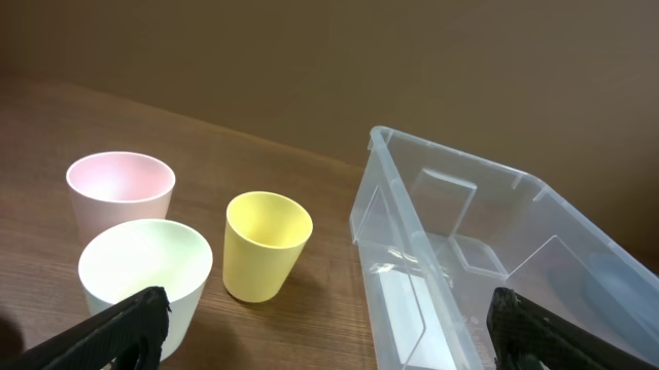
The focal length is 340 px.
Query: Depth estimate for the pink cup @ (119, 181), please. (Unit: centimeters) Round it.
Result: 31
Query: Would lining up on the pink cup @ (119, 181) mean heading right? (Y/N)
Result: N
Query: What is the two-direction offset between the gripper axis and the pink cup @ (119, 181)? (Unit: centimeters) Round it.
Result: 19 left, 6 down
